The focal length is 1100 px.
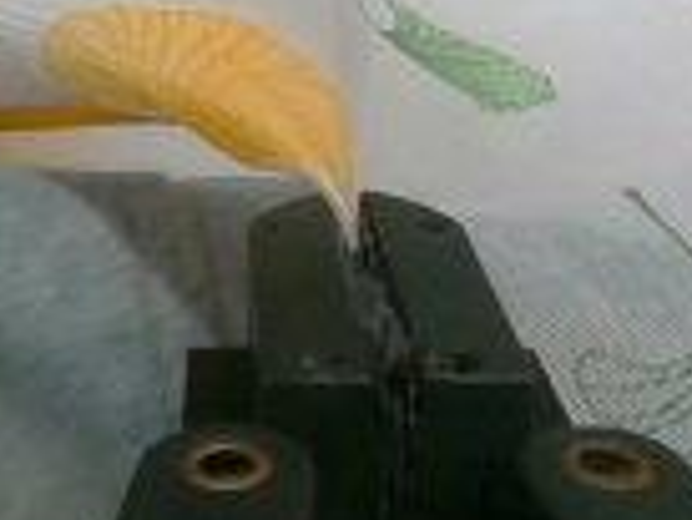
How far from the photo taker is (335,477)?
0.264 feet

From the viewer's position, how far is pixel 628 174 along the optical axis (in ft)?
0.999

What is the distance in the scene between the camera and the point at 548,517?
0.068 meters

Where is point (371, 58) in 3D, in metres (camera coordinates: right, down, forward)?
(0.007, -0.060, 0.328)

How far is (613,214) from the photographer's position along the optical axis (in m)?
0.296

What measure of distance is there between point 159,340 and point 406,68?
214 millimetres

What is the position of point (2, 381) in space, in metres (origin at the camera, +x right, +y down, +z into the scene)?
(-0.039, 0.014, 0.123)

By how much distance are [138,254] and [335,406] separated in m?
0.063

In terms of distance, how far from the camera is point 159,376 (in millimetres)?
125

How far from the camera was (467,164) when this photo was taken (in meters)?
0.305

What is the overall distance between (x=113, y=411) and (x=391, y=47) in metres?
0.226

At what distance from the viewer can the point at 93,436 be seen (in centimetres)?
12.2

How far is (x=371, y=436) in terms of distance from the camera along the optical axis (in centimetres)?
8.1

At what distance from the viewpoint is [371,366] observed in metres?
0.085

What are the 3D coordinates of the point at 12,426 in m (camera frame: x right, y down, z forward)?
(-0.038, 0.019, 0.122)

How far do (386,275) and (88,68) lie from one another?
9.3cm
